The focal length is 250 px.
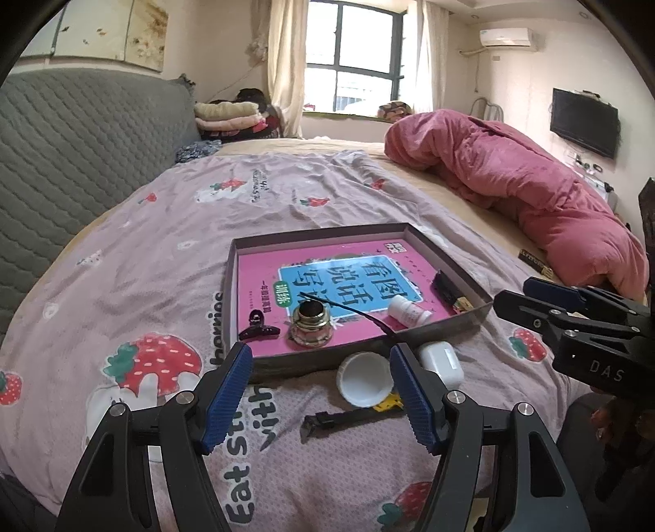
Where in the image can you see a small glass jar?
[309, 327]

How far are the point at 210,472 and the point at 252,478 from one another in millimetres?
35

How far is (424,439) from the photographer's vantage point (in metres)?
0.068

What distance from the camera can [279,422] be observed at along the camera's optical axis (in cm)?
18.6

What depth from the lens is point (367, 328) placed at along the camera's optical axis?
268mm

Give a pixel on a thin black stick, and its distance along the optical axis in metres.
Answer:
(353, 310), 0.289 metres

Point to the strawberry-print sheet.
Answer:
(143,254)

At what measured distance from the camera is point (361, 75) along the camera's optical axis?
2707mm

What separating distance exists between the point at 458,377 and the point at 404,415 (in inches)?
2.70

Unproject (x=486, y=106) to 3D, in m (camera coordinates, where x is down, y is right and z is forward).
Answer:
(-2.332, 2.182, 2.227)

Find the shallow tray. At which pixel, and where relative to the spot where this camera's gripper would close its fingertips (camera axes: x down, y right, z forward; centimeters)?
(242, 287), offset (-2.7, -10.6, 18.9)

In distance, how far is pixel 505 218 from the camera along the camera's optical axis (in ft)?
2.171

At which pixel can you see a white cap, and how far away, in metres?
(364, 379), 0.212 metres

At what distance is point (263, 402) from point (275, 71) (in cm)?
290.3

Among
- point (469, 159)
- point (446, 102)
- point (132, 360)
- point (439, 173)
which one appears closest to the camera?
point (132, 360)

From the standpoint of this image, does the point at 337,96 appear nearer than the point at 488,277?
No

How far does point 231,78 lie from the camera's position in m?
1.922

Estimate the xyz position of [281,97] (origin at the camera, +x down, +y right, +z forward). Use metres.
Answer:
(-1.887, -0.427, 2.078)

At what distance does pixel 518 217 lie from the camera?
0.596 meters

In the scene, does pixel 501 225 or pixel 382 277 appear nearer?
pixel 382 277

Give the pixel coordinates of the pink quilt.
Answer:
[532, 184]

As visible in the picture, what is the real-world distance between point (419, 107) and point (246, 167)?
2877mm

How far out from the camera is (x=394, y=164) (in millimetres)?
1061
